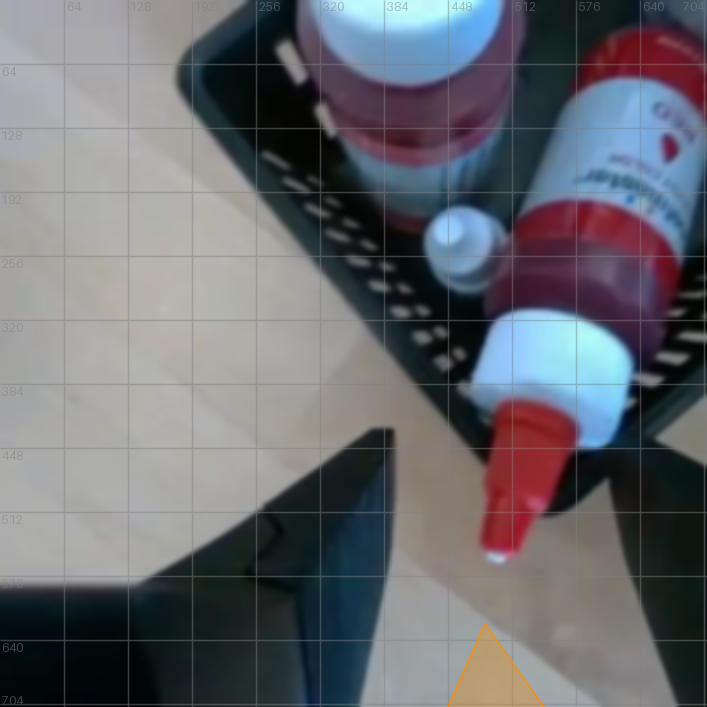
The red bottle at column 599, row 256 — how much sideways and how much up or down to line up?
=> Right 1.7 centimeters; up 3.1 centimeters
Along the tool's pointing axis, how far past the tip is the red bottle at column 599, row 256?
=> 1.9 centimeters
